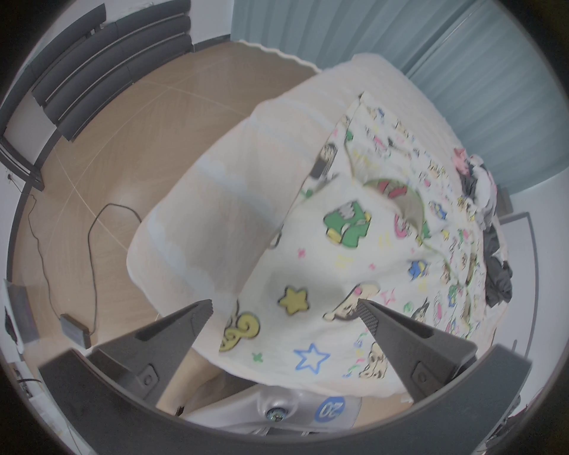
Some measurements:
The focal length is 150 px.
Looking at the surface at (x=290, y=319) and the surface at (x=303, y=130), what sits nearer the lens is the surface at (x=290, y=319).
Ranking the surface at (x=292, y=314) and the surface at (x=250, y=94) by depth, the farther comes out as the surface at (x=250, y=94).
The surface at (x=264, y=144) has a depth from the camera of 147 millimetres.
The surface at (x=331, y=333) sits 112 millimetres from the camera.
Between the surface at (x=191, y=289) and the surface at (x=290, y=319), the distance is 80 millimetres.
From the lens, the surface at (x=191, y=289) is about 104 millimetres away.
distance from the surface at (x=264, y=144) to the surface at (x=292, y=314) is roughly 161 millimetres
